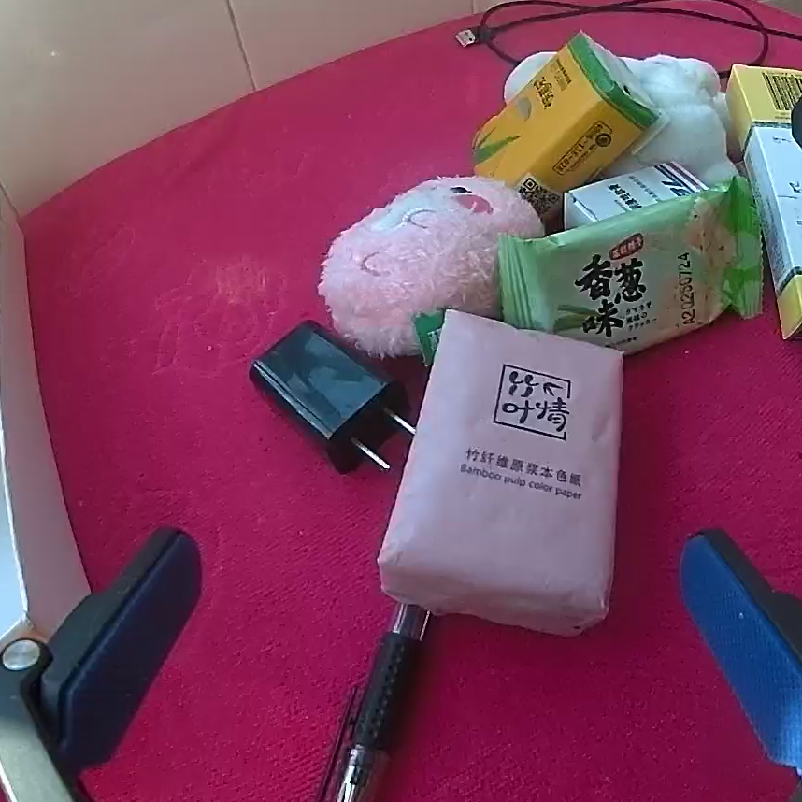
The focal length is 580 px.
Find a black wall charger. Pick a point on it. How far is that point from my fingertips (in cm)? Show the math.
Where the fingertips would meet: at (438, 512), depth ≈ 13.1 cm
Black wall charger: at (329, 395), depth ≈ 16.2 cm
Ahead = object depth − fingertip depth = 16.2 − 13.1 = 3.1 cm
Right of the fingertips ≈ -3.1 cm
Down from the fingertips ≈ -2.5 cm
Total distance = √(ahead² + right² + down²) = √(3.1² + (-3.1)² + (-2.5)²) = 5.0 cm
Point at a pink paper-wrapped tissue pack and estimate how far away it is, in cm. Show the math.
Location: (508, 466)
Opposite edges: (409, 453), (617, 504)
Size in the image = √((617 − 409)² + (504 − 453)²) = 214 px
Actual size ≈ 4.8 cm
Depth = focal length × actual size ÷ size in the image = 580 × 4.8 ÷ 214 = 13.0 cm
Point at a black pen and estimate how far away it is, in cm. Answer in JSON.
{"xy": [367, 737], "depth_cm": 11.1}
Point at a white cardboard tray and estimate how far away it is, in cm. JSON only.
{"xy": [10, 383], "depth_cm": 16.8}
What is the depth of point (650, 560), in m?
0.136
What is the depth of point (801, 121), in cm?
13.5
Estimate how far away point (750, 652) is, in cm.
7.5
